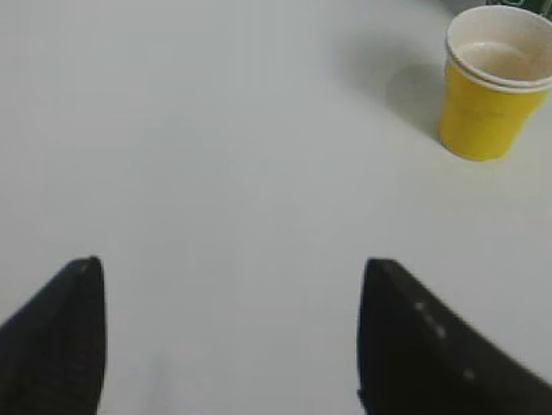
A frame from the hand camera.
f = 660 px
> Determine the length of the cup at <509, 56>. Use millimeters.
97 mm
